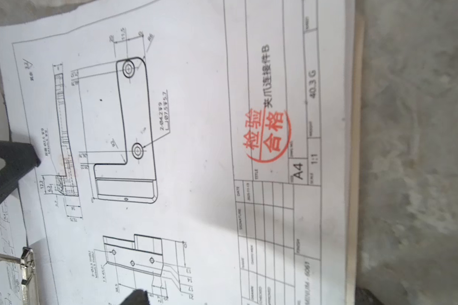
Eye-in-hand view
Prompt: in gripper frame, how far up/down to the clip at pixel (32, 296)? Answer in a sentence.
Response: The TCP, moving up or down in the tool frame to center on the clip at pixel (32, 296), needs to go 11.9 cm down.

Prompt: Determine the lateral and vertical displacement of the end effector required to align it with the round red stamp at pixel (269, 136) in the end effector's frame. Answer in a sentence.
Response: In the gripper's own frame, pointing the fingers straight at the round red stamp at pixel (269, 136) calls for a shift of 1.0 cm right and 4.7 cm up.

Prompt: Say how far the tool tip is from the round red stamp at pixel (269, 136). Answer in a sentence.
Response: Measured at the fingertips, my distance to the round red stamp at pixel (269, 136) is 6.0 cm.

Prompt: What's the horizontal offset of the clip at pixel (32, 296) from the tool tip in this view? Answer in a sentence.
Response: Compared with the fingertips, the clip at pixel (32, 296) sits off to the side by 19.4 cm left.

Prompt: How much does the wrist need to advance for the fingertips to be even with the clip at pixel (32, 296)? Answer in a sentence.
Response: Depth-wise, along the approach, the clip at pixel (32, 296) lies in front of the fingers by 9.0 cm.

